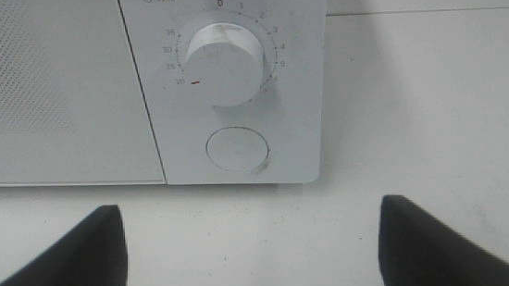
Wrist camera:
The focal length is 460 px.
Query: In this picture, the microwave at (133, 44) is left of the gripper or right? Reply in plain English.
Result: To line up with the microwave at (133, 44), the gripper must shift left.
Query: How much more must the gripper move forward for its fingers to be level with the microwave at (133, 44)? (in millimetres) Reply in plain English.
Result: The along-axis distance from the fingertips to the microwave at (133, 44) works out to 129 mm.
